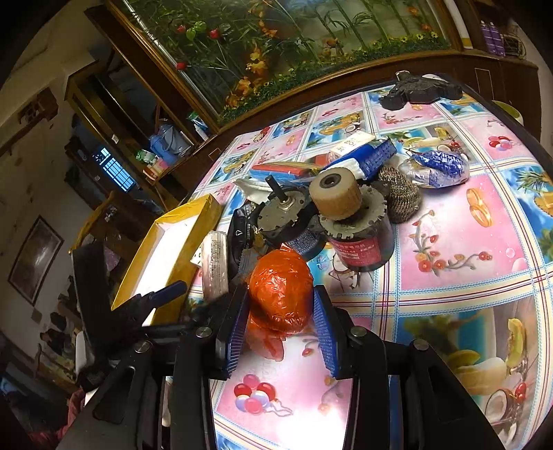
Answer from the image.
**Can you tell how much farther the camera is from the steel scourer at (401,197) than from the crumpled orange plastic bag at (281,291)?
A: 10.0 cm
B: 2.5 cm
C: 20.0 cm
D: 5.0 cm**
D

**Can you tell how much farther the camera is from the spot at (352,147) than from the spot at (245,386)?
A: 39.1 cm
B: 11.2 cm
C: 20.9 cm
D: 73.2 cm**
B

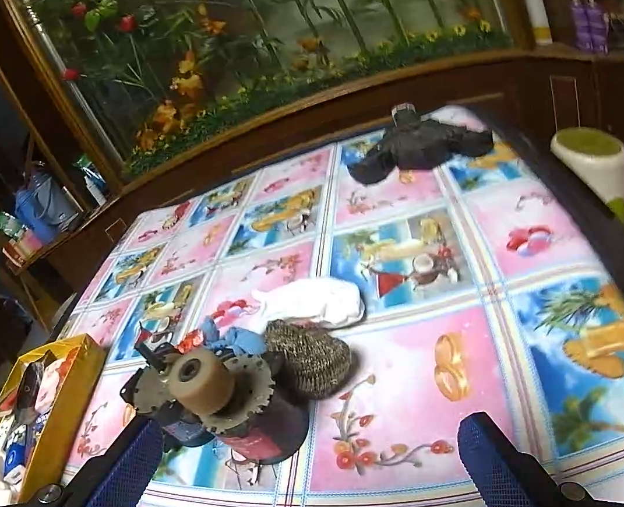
**Can you tell how much farther the camera is from the dark gadget at (414,144) than from the white cloth at (318,302)?
A: 14.4 cm
B: 8.9 cm
C: 37.8 cm
D: 23.3 cm**
A

